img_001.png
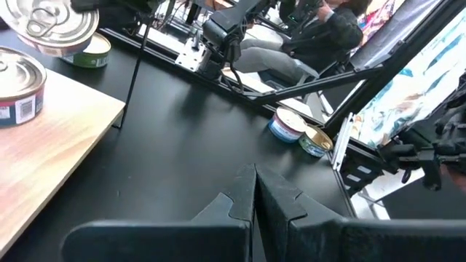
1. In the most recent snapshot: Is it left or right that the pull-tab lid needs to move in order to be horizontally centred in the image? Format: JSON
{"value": "right"}
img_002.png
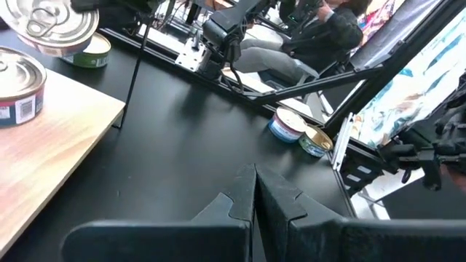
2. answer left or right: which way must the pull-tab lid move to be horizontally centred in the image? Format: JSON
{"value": "right"}
